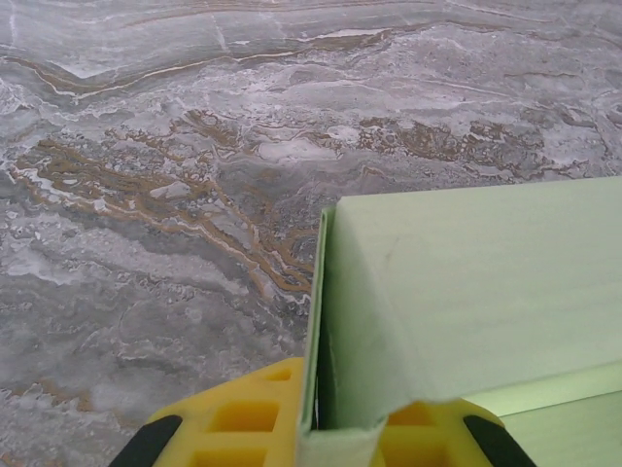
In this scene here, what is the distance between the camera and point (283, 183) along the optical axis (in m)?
0.18

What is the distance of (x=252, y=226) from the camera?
16.6 centimetres

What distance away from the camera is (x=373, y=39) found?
0.26 meters

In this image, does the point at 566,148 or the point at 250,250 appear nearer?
the point at 250,250

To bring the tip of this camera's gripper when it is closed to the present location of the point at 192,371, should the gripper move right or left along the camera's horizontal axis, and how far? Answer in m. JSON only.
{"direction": "left", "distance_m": 0.044}

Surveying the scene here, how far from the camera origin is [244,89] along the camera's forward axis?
8.20 inches

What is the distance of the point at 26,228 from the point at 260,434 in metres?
0.14

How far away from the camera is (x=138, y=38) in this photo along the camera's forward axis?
0.21 meters

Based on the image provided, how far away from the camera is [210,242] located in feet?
0.52

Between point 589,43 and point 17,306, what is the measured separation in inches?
16.35

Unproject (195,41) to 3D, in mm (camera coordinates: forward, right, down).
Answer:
(221, -70, -113)

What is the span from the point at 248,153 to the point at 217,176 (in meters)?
0.02

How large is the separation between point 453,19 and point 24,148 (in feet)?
0.95

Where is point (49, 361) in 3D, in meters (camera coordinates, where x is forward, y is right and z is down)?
(0.126, -0.089, 0.043)

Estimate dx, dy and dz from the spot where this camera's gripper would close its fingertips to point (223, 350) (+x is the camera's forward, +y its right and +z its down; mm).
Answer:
(45, -35, 7)

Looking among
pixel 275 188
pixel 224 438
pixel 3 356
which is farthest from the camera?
pixel 275 188

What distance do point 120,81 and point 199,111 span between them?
0.04 metres

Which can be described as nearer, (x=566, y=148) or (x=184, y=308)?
(x=184, y=308)

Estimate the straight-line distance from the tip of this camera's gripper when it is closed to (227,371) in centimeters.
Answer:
5.5

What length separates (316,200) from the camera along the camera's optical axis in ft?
0.59

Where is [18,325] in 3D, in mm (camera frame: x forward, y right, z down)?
(130, -102, 31)

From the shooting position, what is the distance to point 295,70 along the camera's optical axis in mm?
224

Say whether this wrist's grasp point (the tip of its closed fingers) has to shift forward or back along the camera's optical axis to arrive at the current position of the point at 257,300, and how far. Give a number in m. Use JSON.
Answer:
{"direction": "forward", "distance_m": 0.057}

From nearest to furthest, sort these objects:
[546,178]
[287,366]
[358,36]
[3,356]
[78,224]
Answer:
1. [287,366]
2. [3,356]
3. [78,224]
4. [546,178]
5. [358,36]

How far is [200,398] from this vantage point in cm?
6.9

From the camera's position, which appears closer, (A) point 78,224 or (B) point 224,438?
(B) point 224,438

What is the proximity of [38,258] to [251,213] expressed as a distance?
0.272ft
